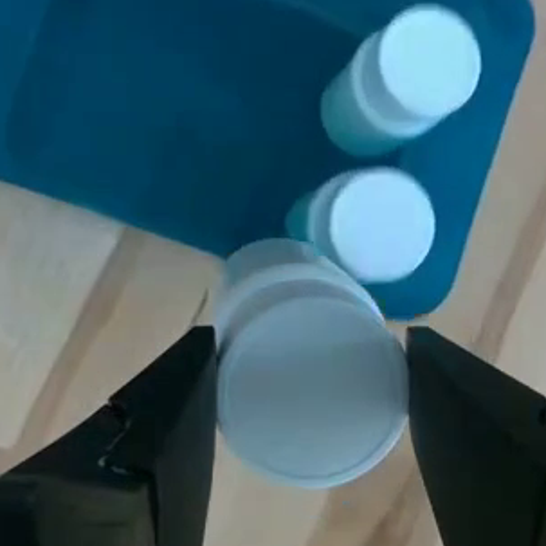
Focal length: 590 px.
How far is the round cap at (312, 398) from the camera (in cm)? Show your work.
Actual size ≈ 3.4 cm
Opposite edges: (312, 300), (312, 487)
Size in the image = 487 − 300 = 187 px
Distance from the camera = focal length × actual size / size in the image = 590 × 3.4 / 187 = 10.7 cm
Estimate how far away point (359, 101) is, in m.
0.210
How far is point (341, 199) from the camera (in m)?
0.188
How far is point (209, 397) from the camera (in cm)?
8.7
